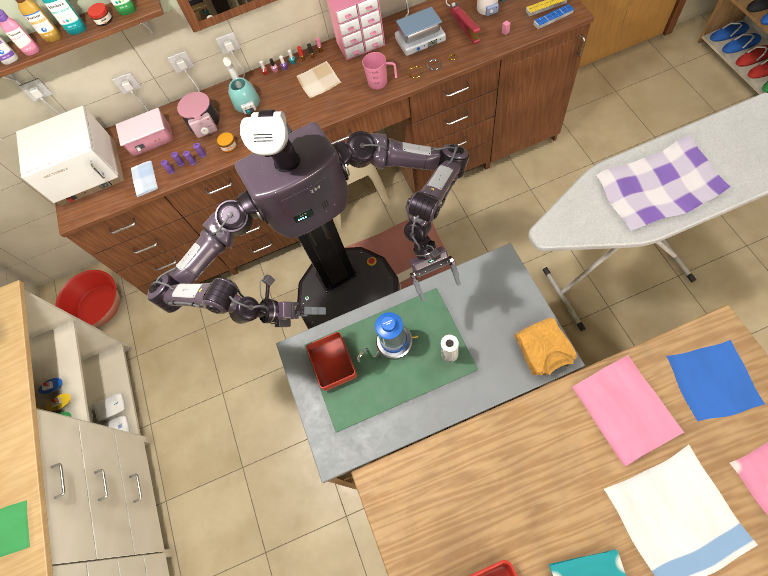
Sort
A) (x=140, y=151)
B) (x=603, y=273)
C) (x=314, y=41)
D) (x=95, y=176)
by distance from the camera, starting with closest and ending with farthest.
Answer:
(x=95, y=176), (x=140, y=151), (x=314, y=41), (x=603, y=273)

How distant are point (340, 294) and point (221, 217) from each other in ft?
3.54

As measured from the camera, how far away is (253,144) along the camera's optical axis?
1.35 m

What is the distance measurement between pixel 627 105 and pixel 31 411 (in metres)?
3.39

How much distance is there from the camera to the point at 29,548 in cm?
165.1

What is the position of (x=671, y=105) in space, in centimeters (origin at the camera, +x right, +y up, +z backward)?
(171.9, 109.1, -307.6)

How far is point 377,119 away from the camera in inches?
91.25

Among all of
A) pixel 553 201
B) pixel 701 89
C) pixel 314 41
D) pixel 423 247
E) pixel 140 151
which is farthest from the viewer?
pixel 701 89

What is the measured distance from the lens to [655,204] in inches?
72.58

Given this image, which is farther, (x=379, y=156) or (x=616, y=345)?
(x=616, y=345)

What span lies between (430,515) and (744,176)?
1.62 meters

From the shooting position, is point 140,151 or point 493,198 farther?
point 493,198

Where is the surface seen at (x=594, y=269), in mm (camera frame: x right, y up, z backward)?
(1111, 98, -2714)

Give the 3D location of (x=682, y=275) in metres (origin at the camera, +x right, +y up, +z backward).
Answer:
(1.533, 0.064, -2.643)

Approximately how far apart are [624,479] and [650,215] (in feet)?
2.97

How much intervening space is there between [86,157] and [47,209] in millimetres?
827

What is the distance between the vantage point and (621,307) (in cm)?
261.4

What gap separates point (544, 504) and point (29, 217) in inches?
107.96

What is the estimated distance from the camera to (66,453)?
194.9 centimetres

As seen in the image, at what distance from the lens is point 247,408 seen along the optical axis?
8.655 feet

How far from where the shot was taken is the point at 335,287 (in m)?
2.56

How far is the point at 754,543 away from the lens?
146.8 cm
